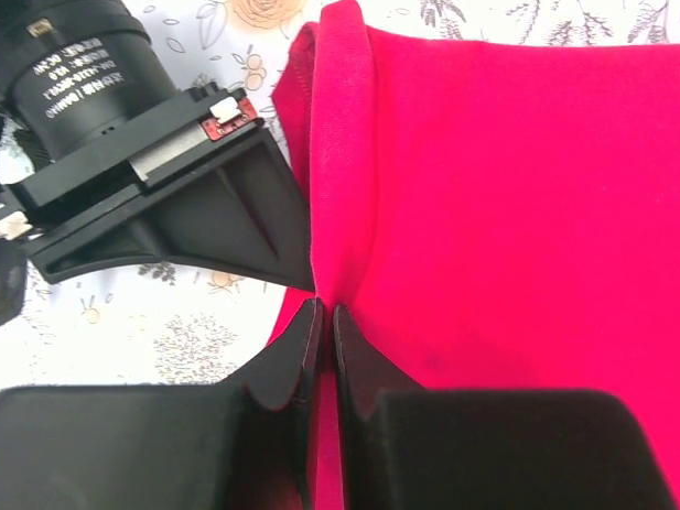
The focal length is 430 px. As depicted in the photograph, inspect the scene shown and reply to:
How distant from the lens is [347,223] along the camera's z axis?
15.4 cm

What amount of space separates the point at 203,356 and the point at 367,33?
0.177 metres

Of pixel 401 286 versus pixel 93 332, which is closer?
pixel 401 286

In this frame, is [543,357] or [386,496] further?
[543,357]

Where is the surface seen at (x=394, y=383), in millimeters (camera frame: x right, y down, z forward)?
(10, 24, 79)

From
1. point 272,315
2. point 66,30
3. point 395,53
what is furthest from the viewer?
point 272,315

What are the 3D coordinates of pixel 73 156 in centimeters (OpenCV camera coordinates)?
(-8.9, -3.3, 14.1)

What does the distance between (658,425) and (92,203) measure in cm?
25.2

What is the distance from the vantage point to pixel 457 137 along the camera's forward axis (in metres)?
0.180

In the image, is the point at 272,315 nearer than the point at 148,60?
No

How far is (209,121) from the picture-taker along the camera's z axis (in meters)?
0.157

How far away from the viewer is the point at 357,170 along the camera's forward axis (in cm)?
15.5

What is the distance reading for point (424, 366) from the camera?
17.3 cm

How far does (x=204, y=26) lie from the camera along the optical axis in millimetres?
230

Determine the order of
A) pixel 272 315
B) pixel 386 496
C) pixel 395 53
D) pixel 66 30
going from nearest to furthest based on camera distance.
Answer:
pixel 386 496 → pixel 66 30 → pixel 395 53 → pixel 272 315

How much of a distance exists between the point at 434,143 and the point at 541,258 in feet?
0.219

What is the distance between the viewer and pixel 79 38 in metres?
0.148

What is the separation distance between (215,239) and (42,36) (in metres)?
0.091

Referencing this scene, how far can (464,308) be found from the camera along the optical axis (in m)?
0.178

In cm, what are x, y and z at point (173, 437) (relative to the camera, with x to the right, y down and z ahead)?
(-1.2, 1.3, 3.0)

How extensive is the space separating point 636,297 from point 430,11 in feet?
0.544

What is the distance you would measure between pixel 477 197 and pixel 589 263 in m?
0.057

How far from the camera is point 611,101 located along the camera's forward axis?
0.602ft
